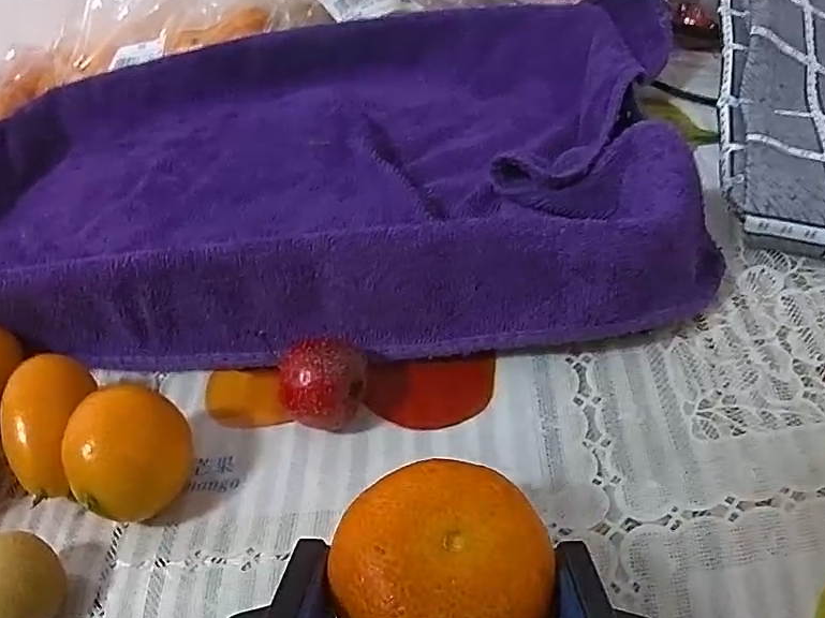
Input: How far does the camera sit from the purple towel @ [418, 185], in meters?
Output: 0.229 m.
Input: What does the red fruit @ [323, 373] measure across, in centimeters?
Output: 2.1 cm.
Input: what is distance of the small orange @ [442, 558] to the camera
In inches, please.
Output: 4.0 in.
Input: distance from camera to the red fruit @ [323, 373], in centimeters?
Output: 15.8 cm.
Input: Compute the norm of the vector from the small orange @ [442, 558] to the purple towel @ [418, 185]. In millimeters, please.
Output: 162 mm.
